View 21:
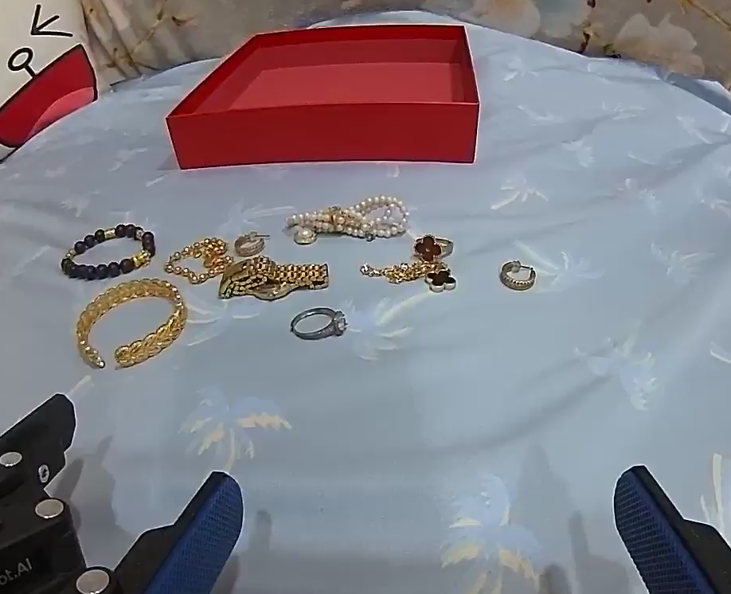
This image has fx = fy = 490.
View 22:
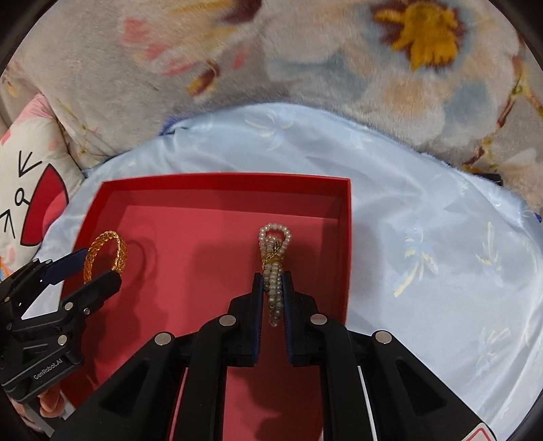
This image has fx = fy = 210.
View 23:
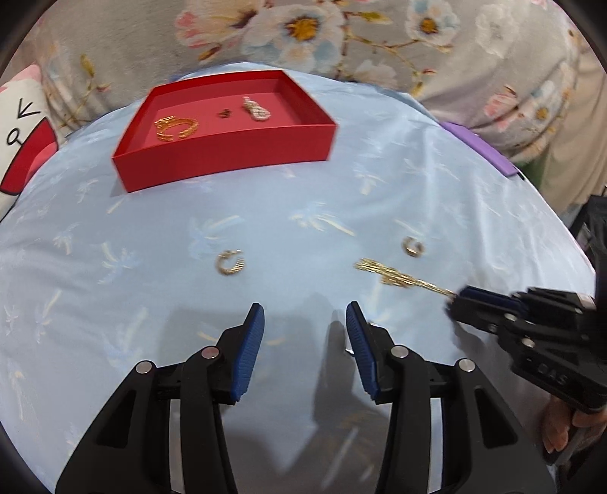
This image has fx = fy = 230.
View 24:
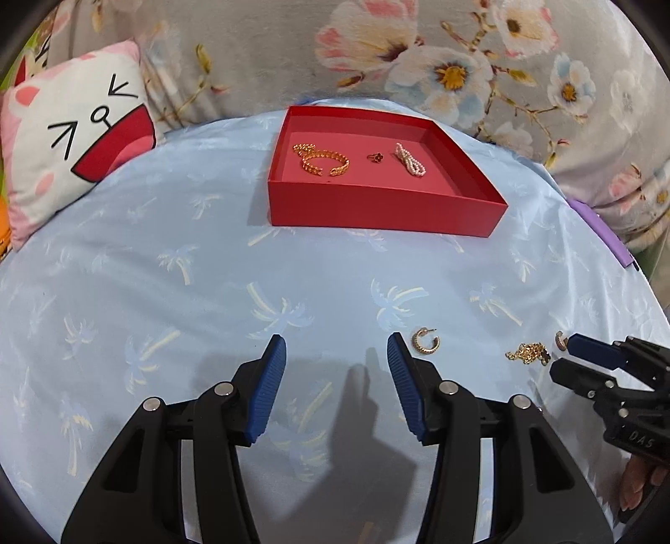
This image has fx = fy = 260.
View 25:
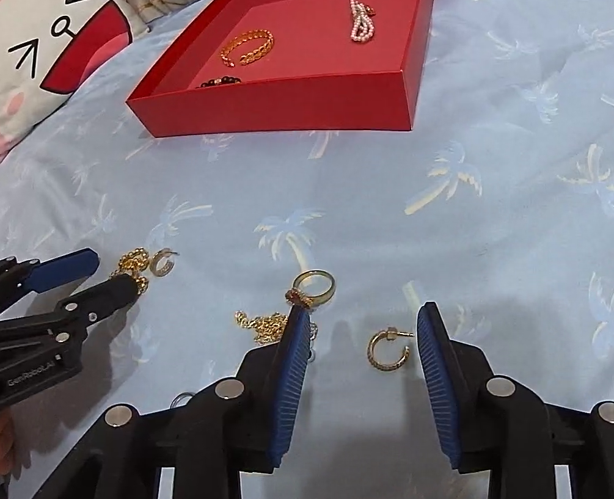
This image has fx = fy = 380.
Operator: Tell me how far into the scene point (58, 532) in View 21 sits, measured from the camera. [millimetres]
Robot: Approximately 83 millimeters.
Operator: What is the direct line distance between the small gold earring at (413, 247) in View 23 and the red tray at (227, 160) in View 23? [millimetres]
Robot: Approximately 196 millimeters.
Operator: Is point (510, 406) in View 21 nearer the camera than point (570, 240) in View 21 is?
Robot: Yes.
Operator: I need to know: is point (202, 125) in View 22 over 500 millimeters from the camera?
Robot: No.
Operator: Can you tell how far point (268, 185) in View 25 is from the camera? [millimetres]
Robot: Approximately 239 millimeters.
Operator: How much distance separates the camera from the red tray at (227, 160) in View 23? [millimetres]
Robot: Approximately 218 millimeters.
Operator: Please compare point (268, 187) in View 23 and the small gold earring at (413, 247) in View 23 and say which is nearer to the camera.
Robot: The small gold earring at (413, 247) in View 23.
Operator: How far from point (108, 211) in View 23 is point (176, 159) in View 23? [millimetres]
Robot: Approximately 91 millimeters.
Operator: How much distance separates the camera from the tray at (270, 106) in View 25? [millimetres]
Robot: Approximately 249 millimeters.
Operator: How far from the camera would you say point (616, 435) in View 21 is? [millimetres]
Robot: Approximately 158 millimeters.
